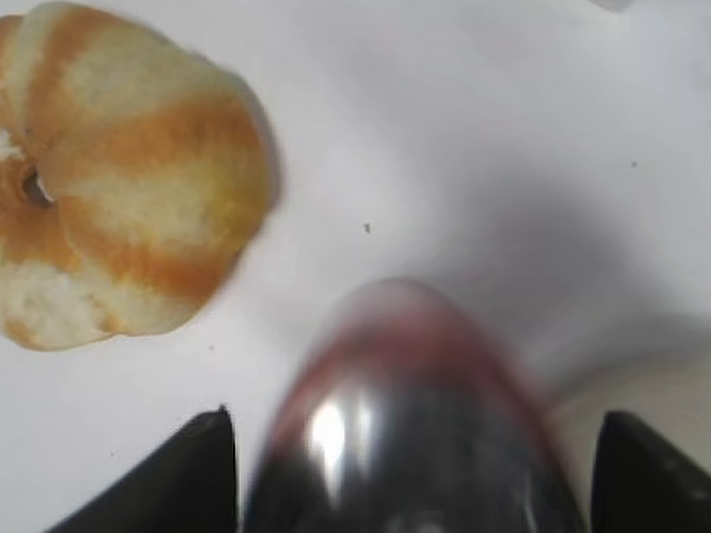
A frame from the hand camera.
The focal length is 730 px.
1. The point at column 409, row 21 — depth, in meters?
0.243 m.
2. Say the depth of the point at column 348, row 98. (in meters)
0.247 m.
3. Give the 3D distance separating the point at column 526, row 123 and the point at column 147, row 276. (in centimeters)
13.1 cm.
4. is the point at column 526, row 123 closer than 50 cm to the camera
Yes.
